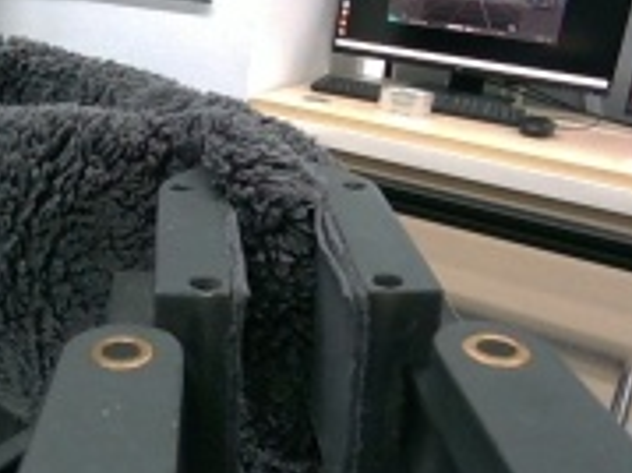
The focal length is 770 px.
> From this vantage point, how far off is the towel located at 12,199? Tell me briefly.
Maybe 0.111 m.
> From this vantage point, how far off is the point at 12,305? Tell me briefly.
Maybe 0.113 m.
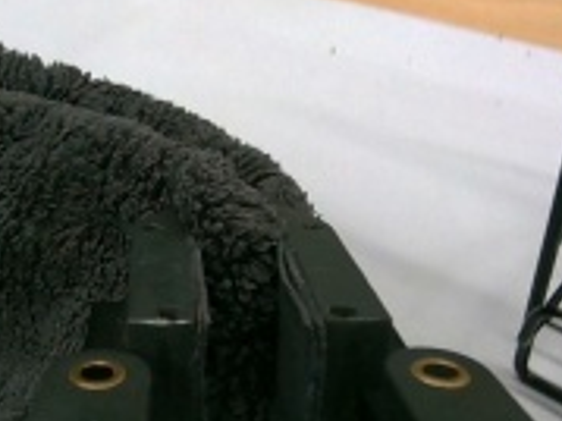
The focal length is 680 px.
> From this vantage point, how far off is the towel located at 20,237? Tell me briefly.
Maybe 0.121 m.
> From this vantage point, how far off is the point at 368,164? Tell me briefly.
Maybe 0.330 m.
